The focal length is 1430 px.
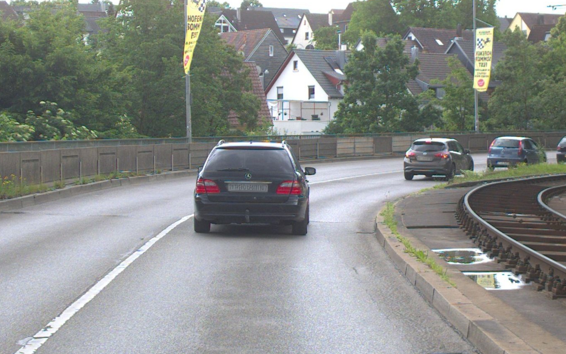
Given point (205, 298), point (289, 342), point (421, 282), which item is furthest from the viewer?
point (421, 282)

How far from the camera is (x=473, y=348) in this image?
34.9 feet

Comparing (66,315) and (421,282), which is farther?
(421,282)

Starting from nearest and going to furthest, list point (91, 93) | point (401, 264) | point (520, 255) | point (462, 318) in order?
point (462, 318), point (520, 255), point (401, 264), point (91, 93)

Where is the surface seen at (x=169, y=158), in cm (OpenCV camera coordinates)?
(-364, -59, 4595)

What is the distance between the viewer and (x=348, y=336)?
37.3 feet

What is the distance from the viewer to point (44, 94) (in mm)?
54456

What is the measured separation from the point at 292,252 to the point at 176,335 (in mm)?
8415

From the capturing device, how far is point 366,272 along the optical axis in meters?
16.7

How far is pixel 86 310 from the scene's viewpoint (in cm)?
1265

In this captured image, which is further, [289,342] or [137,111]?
[137,111]

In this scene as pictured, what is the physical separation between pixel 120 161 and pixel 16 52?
16.1m

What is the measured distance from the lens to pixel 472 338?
11066mm

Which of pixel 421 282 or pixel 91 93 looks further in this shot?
pixel 91 93

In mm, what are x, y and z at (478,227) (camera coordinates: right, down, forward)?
(2995, 761, 21911)

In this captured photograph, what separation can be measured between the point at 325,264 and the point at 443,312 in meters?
5.02

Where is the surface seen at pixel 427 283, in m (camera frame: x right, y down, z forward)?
(1.49, 1.09, 14.74)

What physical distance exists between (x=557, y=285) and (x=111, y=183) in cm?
2513

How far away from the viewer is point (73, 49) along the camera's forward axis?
55059mm

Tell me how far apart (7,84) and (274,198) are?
3579 cm

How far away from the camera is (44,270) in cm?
1637

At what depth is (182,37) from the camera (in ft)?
203

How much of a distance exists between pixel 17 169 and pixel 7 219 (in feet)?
15.0
